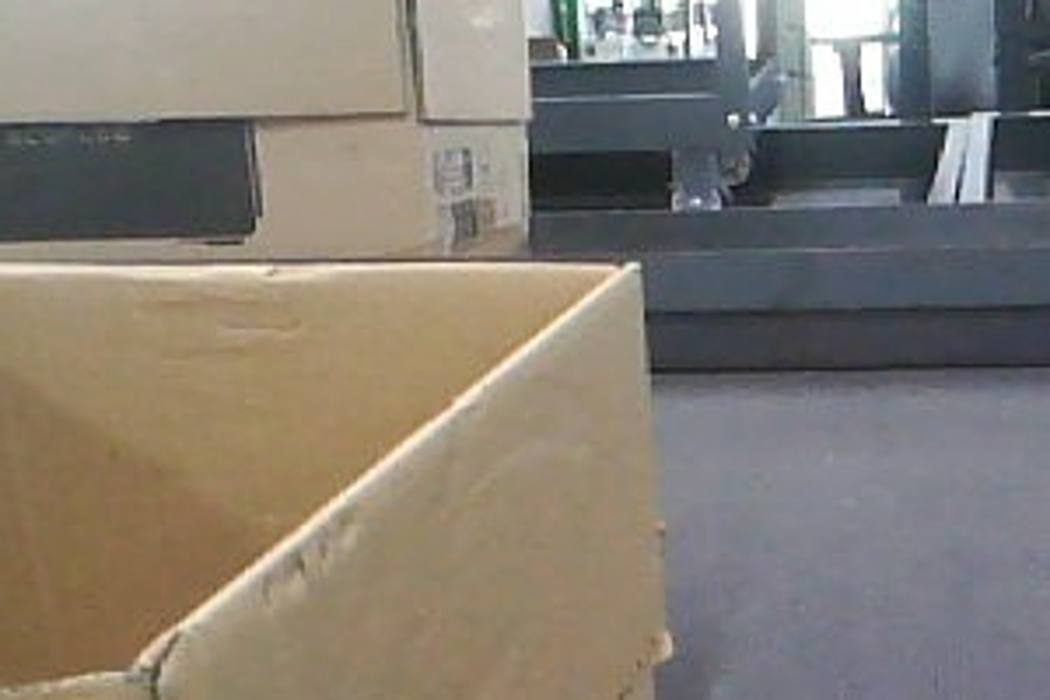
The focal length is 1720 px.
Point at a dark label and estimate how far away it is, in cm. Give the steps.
Pixel: (71, 183)
Endpoints: (72, 122), (75, 241)
Span in the image = √((75 - 72)² + (241 - 122)²) = 119 px
True span ≈ 7.9 cm
Distance = focal length · true span / span in the image = 1720 · 7.9 / 119 = 114.2 cm
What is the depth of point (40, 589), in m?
0.667
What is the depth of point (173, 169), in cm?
110.7
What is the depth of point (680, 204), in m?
1.718
